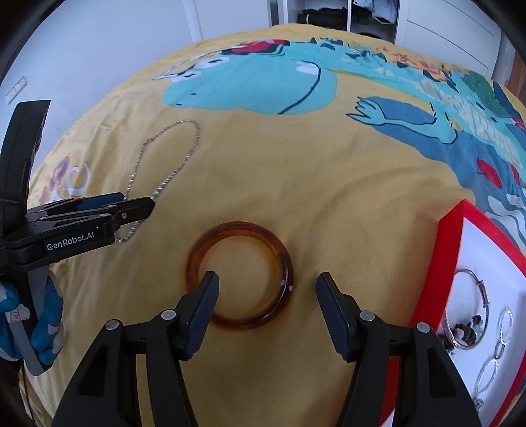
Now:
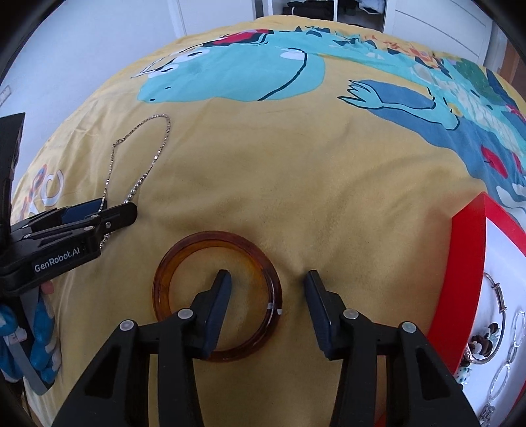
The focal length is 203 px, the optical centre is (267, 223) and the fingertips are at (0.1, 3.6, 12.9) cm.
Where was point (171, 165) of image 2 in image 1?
[201, 165]
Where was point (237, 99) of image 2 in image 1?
[259, 111]
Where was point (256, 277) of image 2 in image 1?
[273, 260]
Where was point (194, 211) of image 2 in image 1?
[222, 205]
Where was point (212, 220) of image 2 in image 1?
[238, 213]
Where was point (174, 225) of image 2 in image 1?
[205, 216]
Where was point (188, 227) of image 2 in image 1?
[217, 218]
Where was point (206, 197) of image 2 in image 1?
[233, 194]
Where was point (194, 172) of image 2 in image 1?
[223, 173]
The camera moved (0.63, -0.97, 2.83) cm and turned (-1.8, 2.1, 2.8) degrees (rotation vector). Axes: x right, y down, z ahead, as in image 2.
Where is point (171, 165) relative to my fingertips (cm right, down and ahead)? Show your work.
In image 1: (201, 165)
Lens distortion: too large to triangulate
Depth by eye ≈ 14.3 cm
Right of the camera ≈ -7.6 cm
Down from the camera ≈ -4.6 cm
Offset = (right, down, depth) - fingertips = (-7.6, -4.6, 14.3) - (0.1, 3.6, 12.9) = (-7.7, -8.2, 1.4) cm
Would the fingertips close on that exact spot? no
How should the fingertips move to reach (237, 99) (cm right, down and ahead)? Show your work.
In image 1: (259, 111)
Lens distortion: too large to triangulate
Depth by eye ≈ 17.8 cm
Right of the camera ≈ -3.1 cm
Down from the camera ≈ -12.8 cm
Offset = (right, down, depth) - fingertips = (-3.1, -12.8, 17.8) - (0.1, 3.6, 12.9) = (-3.2, -16.4, 4.9) cm
Would the fingertips close on that exact spot? no
